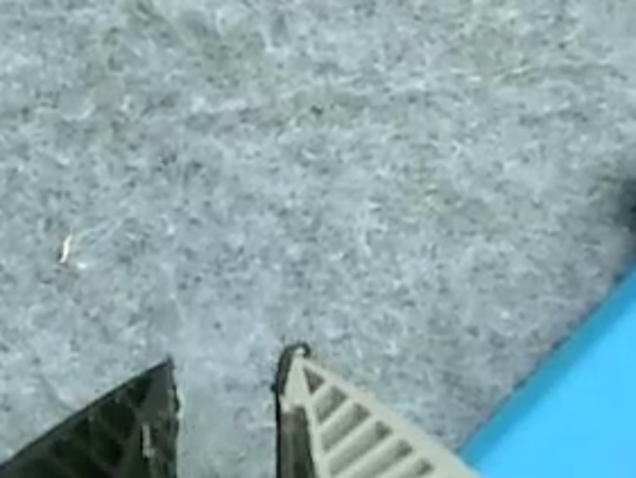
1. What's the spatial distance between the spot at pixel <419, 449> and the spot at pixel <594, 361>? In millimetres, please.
39 millimetres.
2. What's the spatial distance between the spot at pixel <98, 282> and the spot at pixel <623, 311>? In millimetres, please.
69 millimetres.
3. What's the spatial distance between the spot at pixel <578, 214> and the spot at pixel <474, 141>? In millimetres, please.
17 millimetres.
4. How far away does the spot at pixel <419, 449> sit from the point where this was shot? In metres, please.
0.105 metres.
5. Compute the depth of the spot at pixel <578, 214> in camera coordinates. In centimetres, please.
13.9 centimetres.
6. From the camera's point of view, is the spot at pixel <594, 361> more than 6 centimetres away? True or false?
True.
